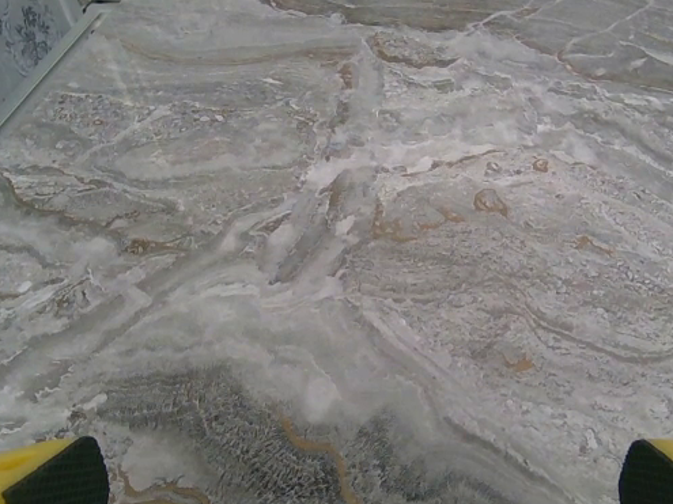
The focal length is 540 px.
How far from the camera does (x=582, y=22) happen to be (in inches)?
12.27

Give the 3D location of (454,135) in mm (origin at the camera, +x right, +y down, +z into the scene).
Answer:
(56, -55, 251)

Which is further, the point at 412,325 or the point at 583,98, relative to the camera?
the point at 583,98

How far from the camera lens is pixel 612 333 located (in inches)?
7.00

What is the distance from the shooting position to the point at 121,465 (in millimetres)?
160

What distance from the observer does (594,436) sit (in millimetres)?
156

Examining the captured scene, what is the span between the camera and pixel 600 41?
0.30 m

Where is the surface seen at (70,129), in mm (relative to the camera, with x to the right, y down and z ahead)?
(-134, -61, 272)

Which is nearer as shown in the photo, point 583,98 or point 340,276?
point 340,276

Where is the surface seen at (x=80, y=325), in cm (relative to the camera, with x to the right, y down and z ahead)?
(-9.3, 2.7, 19.4)

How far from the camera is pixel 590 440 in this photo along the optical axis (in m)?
0.15

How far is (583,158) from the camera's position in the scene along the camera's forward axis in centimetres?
23.6

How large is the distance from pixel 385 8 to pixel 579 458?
0.925 ft

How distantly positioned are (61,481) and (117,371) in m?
0.10

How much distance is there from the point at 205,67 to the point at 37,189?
0.11 metres

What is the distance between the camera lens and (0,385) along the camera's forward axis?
181mm

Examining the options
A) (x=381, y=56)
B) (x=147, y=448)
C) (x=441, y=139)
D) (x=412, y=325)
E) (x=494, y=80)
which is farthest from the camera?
(x=381, y=56)

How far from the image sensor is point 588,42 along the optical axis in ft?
0.97

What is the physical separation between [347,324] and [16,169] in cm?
17.9

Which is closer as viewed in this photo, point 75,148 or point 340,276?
point 340,276

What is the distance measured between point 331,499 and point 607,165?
183 millimetres

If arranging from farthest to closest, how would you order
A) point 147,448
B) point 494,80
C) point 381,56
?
point 381,56, point 494,80, point 147,448

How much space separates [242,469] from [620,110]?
0.23 metres
